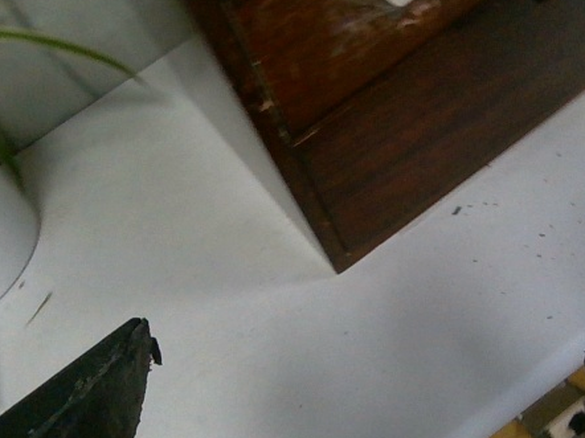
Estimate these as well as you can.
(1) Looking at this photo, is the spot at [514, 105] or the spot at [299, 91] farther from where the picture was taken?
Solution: The spot at [514, 105]
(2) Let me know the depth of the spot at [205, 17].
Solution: 19.7 cm
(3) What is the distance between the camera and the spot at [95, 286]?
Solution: 41.2 cm
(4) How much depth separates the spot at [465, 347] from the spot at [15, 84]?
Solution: 23.5 cm
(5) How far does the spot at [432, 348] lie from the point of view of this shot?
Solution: 28.7 cm
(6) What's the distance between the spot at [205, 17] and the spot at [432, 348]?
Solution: 20.3 cm
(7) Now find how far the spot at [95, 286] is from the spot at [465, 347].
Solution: 27.9 cm
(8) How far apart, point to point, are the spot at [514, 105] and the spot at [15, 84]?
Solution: 44.9 cm
